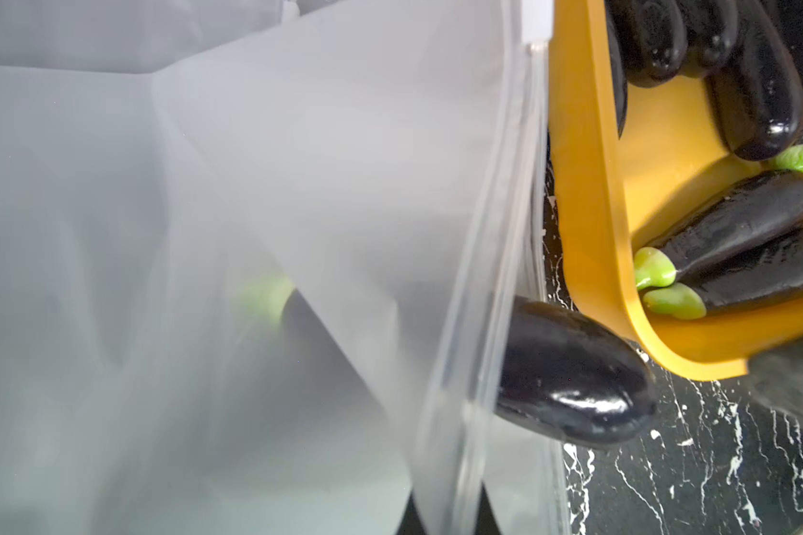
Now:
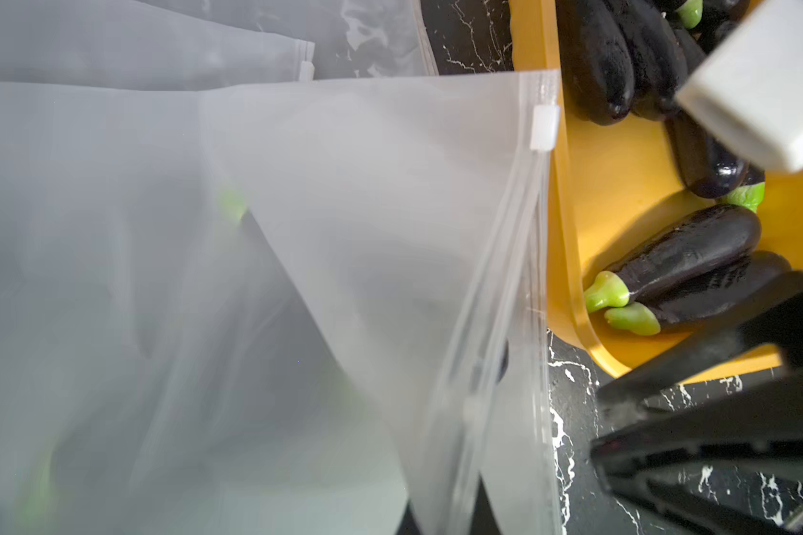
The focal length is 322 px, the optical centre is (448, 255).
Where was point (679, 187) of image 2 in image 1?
[723, 153]
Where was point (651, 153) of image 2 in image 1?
[692, 117]
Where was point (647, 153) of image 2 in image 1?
[688, 117]
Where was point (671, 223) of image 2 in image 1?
[717, 192]
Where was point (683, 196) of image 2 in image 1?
[727, 163]
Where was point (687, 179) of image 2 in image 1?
[730, 143]
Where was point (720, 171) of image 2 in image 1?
[771, 129]
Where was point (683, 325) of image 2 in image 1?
[731, 308]
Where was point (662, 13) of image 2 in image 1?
out of view
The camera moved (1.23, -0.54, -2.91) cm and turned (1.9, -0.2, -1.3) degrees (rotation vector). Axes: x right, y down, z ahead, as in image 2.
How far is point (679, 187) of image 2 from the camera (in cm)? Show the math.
In image 1: (723, 153)
Lens distortion: small
Corrected for the turn = (723, 153) rotated by (-1.9, 0.2, 1.3) degrees = (724, 171)
Parallax in x = 724 − 679 = 45 px
Pixels from centre = 724 − 448 = 276 px
Depth = (focal length × move right − pixels from centre × move ahead) / parallax = (322 × 1.23 − 276 × (-2.91)) / 45 = (396.06 − (-803.16)) / 45 = 1199.22 / 45 = 26.6 cm
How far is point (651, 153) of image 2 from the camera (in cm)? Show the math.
In image 1: (692, 117)
Lens distortion: small, but non-square pixels can throw off triangulation
Depth ≈ 26.6 cm
